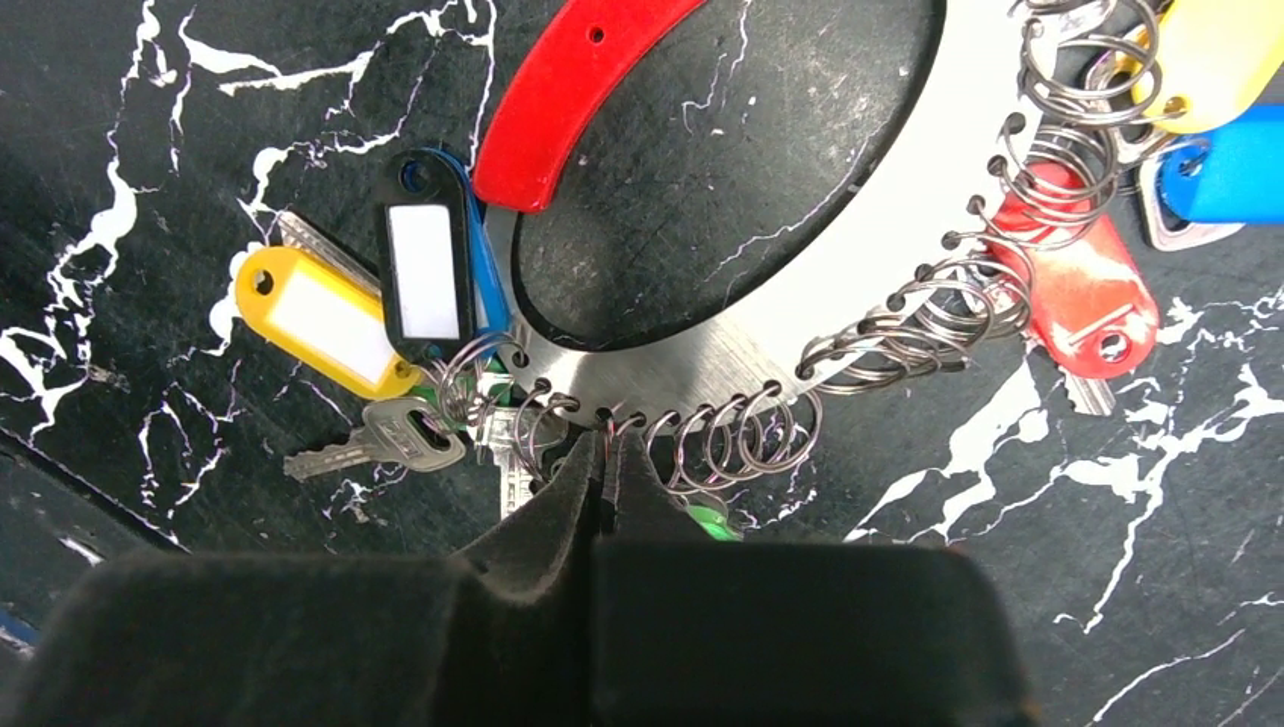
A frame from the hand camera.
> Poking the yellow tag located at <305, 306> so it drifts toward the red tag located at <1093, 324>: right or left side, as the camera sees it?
left
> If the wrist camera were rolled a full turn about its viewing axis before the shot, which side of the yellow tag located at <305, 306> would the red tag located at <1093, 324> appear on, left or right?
right
